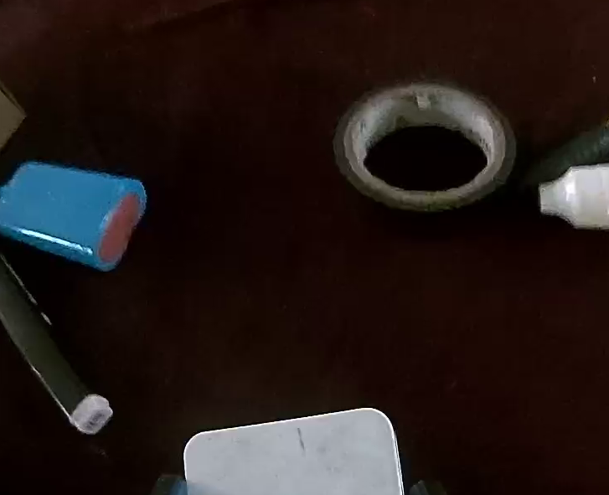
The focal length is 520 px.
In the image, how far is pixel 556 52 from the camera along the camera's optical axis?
0.638 ft

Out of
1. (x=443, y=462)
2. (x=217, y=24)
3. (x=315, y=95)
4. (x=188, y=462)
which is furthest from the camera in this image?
(x=217, y=24)

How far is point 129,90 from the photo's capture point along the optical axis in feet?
0.763

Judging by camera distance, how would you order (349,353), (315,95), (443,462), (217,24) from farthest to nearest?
(217,24), (315,95), (349,353), (443,462)

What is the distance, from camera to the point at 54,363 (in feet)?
0.516

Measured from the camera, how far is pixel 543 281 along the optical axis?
0.151 metres

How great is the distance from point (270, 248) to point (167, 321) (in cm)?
4.3

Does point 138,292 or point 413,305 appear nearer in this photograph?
point 413,305

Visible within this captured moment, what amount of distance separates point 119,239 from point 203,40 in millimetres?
115

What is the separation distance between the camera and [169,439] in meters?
0.152

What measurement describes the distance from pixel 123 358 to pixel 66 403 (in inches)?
1.04

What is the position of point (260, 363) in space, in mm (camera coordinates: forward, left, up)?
(158, 14, -36)

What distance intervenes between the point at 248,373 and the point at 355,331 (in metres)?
0.036

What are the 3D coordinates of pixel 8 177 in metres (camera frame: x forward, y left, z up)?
(0.228, 0.146, 0.043)

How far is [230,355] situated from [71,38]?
0.230 metres

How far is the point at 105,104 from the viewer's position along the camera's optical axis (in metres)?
0.232

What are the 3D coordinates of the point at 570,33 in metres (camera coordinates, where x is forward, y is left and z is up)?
(0.199, -0.117, 0.104)

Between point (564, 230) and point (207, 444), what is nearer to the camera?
point (207, 444)

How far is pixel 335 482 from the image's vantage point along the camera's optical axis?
10.0cm

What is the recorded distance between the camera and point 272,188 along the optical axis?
0.614 feet

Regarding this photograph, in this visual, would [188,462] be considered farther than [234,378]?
No

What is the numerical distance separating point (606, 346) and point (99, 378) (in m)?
0.169

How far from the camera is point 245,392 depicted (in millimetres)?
154
